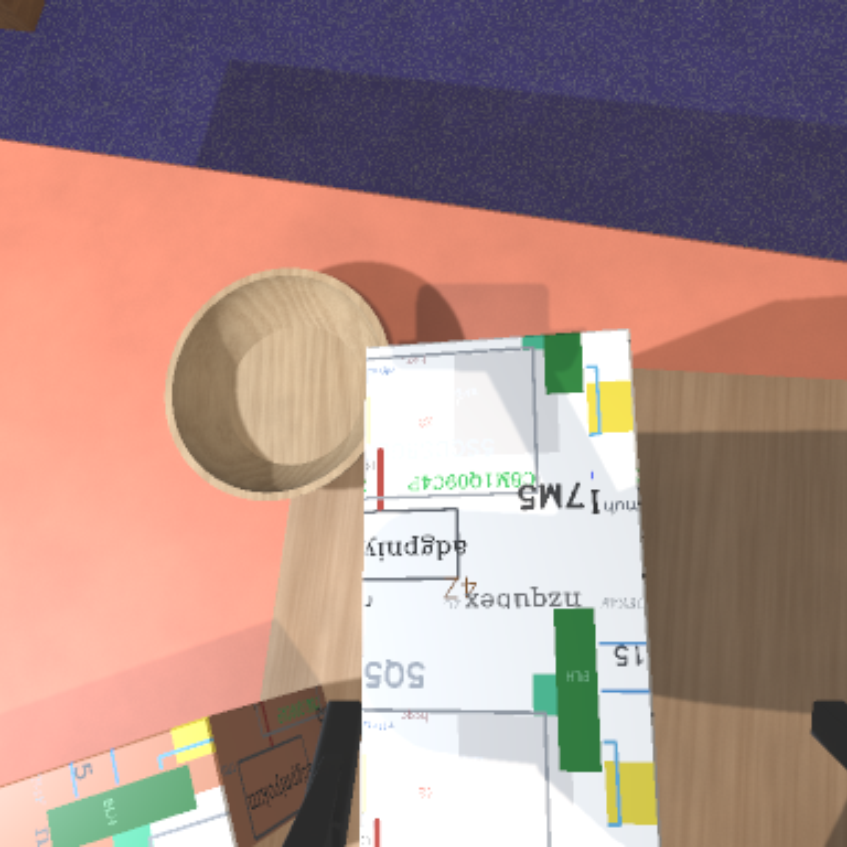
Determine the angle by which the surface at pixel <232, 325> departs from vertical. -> about 37°
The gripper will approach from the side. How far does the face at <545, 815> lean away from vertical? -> about 90°
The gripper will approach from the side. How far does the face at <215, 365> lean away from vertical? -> about 40°
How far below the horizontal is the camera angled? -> about 72°
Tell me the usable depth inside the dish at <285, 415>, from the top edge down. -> about 0.02m
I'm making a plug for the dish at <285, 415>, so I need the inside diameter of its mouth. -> about 0.10m
